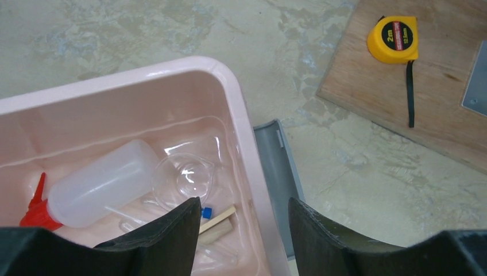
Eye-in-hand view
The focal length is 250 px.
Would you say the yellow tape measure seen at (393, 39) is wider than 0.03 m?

Yep

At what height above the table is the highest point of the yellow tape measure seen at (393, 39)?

Approx. 0.034 m

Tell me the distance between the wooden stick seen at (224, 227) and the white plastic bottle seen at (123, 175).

Approx. 0.129 m

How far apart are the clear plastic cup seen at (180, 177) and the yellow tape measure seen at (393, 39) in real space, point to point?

Approx. 0.312 m

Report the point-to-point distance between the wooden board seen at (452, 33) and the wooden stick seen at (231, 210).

Approx. 0.370 m

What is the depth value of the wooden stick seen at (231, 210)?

Approx. 0.294 m

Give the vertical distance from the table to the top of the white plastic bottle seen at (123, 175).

Approx. 0.053 m

